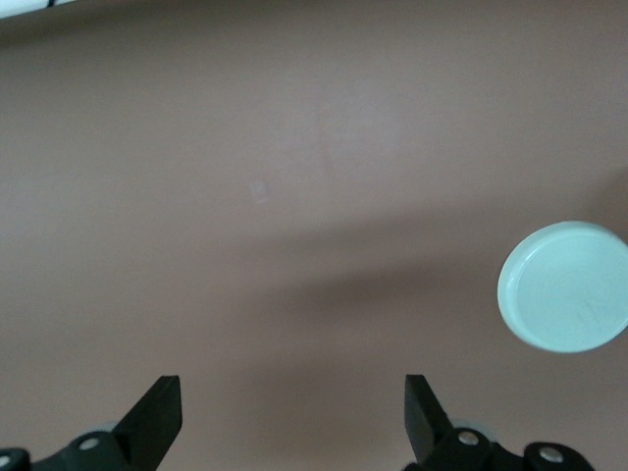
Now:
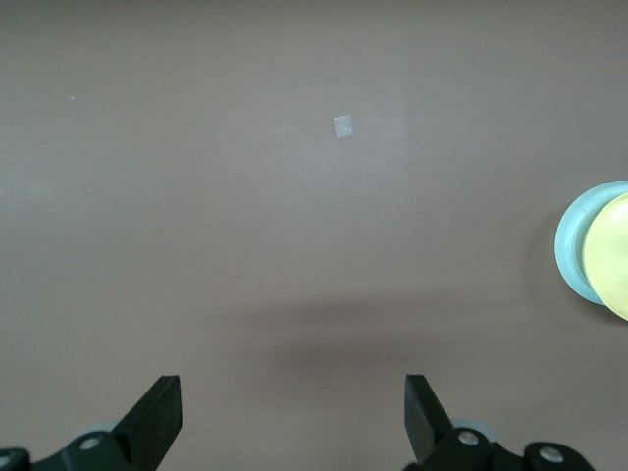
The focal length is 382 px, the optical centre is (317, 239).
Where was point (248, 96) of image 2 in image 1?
[159, 171]
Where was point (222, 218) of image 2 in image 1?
[153, 296]
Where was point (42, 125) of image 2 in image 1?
out of view
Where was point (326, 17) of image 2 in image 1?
[227, 77]
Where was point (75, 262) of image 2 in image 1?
[18, 349]
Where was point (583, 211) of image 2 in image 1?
[521, 263]
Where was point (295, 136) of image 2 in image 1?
[214, 209]
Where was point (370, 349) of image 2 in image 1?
[319, 410]
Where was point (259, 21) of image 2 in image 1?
[157, 89]
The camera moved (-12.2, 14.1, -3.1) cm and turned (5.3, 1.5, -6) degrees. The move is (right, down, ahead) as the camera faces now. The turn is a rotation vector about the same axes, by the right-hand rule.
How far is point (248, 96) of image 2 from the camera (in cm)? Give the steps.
Match in image 1: (159, 171)
Lens distortion: small
With the camera's turn undone = (159, 171) rotated by (-5.3, -1.5, 6) degrees = (156, 190)
Shift in y = 190 − 96 = 94 px
Pixels from centre = 190 − 239 = -49 px
Depth = (focal length × move down − pixels from centre × move ahead) / shift = (382 × 14.1 − (-49) × (-3.1)) / 94 = (5386.2 − 151.9) / 94 = 5234.3 / 94 = 55.7 cm
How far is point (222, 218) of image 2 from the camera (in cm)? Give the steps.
Match in image 1: (153, 296)
Lens distortion: small
With the camera's turn undone = (153, 296) rotated by (-5.3, -1.5, 6) degrees = (131, 315)
Shift in y = 315 − 218 = 97 px
Pixels from centre = 315 − 239 = 76 px
Depth = (focal length × move down − pixels from centre × move ahead) / shift = (382 × 14.1 − 76 × (-3.1)) / 97 = (5386.2 − (-235.6)) / 97 = 5621.8 / 97 = 58.0 cm
